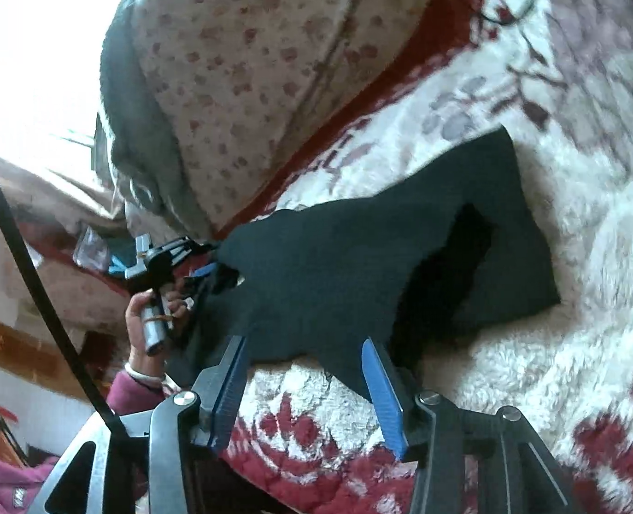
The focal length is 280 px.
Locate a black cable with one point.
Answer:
[23, 262]

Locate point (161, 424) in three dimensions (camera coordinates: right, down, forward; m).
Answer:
(-0.041, 0.044, 0.058)

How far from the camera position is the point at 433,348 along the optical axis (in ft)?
0.431

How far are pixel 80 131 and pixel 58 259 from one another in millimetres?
721

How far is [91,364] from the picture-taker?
1.235 metres

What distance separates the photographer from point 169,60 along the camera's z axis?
443mm

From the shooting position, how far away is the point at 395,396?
0.252 ft

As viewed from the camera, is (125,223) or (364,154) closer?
(364,154)

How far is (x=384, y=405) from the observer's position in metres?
0.081

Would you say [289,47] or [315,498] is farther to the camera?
[289,47]

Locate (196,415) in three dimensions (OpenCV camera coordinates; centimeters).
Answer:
(-3.4, 4.5, 6.8)

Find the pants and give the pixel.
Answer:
[331, 277]

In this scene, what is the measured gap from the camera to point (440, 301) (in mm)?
131

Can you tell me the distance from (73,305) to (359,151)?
202.3 cm

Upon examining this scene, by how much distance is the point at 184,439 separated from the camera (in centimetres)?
5.6

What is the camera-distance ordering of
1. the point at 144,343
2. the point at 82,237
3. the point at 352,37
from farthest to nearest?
the point at 82,237, the point at 144,343, the point at 352,37

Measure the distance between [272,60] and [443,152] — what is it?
38.4 centimetres

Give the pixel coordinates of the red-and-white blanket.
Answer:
(576, 382)

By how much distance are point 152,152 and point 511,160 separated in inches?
30.25

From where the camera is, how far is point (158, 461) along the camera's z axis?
45 mm
